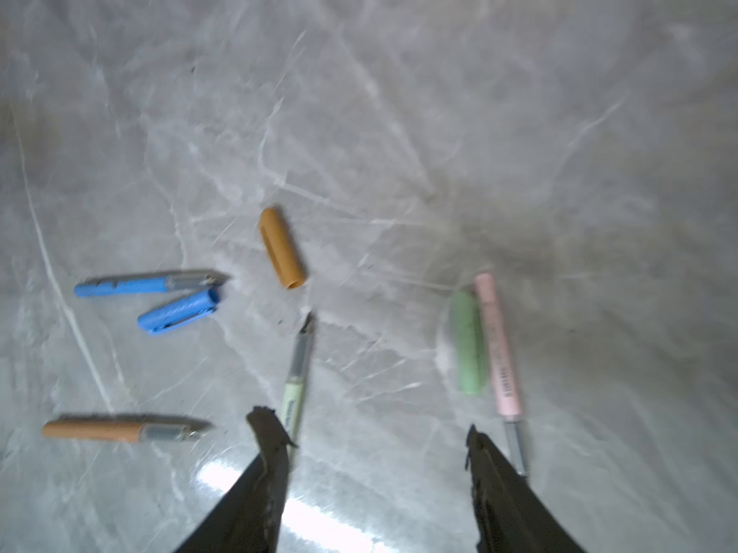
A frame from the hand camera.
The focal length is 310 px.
<question>Which edge should a side-to-side scan start from, right or left, if the blue cap at (197, 306) is meant to come after the pink pen at (504, 377)?</question>
<answer>right</answer>
<question>Once the image is turned upside down by a half-turn rotation, is the blue cap at (197, 306) on the left or right of the pink pen at (504, 377)?</question>
<answer>right</answer>
